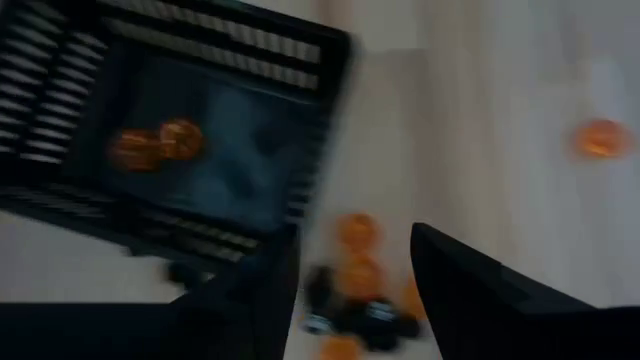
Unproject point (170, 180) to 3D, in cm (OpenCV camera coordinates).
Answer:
(-8.6, -0.1, 18.2)

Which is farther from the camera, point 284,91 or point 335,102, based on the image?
point 284,91

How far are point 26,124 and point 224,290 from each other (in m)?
0.164

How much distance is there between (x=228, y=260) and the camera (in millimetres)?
135

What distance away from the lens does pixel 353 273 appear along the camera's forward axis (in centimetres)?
17.5

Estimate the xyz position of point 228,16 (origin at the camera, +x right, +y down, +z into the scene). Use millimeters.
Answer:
(-43, -75, 145)

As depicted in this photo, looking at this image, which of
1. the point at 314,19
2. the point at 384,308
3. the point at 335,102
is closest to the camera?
the point at 335,102

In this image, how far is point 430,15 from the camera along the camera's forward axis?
0.656 ft

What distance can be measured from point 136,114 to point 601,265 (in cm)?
28.1

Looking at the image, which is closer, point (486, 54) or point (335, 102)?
point (335, 102)

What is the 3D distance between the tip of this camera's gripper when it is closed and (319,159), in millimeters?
42

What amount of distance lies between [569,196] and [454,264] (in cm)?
16.1

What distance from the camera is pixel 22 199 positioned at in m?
0.134

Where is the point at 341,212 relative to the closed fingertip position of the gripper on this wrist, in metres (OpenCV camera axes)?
(-0.001, -0.001, 0.075)

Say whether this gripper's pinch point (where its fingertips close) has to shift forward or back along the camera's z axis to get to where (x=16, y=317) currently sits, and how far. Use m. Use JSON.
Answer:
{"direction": "back", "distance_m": 0.074}

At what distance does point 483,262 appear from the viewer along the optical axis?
0.249 ft

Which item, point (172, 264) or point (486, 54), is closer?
point (172, 264)

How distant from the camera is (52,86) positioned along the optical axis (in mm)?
163

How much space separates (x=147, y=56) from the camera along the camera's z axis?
0.619ft

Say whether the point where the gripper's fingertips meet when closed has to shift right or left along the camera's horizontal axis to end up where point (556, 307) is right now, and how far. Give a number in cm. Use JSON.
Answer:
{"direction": "right", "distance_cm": 2.9}

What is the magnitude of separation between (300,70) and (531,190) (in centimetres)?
14.9

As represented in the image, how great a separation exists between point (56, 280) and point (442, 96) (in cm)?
24.1

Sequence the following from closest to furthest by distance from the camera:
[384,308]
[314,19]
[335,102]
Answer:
[335,102], [384,308], [314,19]

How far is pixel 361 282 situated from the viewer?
17.4 centimetres

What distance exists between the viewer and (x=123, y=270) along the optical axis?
0.579 ft

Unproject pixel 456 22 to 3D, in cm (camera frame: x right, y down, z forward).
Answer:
(8.2, -9.9, 20.0)

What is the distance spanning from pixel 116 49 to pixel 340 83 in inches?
5.48
